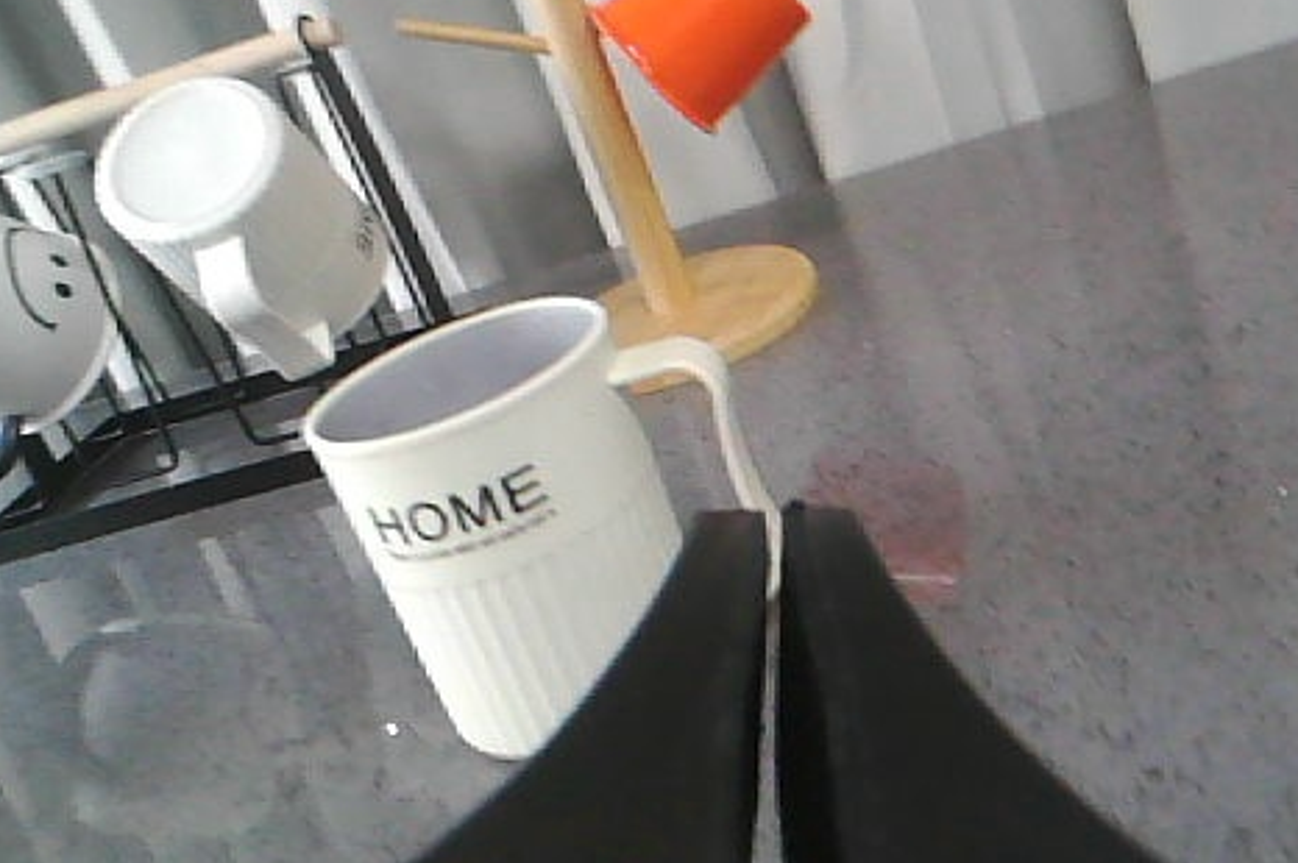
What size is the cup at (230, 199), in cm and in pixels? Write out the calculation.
True size ≈ 12.0 cm
Edge pixels: (133, 110), (357, 316)
Apparent size = √((357 − 133)² + (316 − 110)²) = 304 px
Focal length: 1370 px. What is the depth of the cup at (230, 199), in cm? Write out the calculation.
Depth = focal length × true size ÷ apparent size = 1370 × 12.0 ÷ 304 = 54.1 cm
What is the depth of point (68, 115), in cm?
61.7
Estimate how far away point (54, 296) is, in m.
0.602
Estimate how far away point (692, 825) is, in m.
0.069
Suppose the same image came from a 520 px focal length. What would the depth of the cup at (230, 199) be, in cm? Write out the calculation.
Depth = focal length × true size ÷ apparent size = 520 × 12.0 ÷ 304 = 20.5 cm
